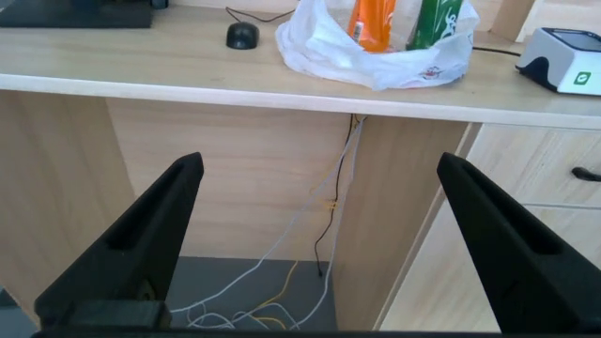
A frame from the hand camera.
Q1. If an outpainting tool extended the scene outward past the juice bottle at (370, 23), away from the mouse, which border would grow, left or right?
A1. right

Q2. If the juice bottle at (370, 23) rolls and bumps the mouse, does the mouse get pushed left or right as the camera sees it?
A2. left

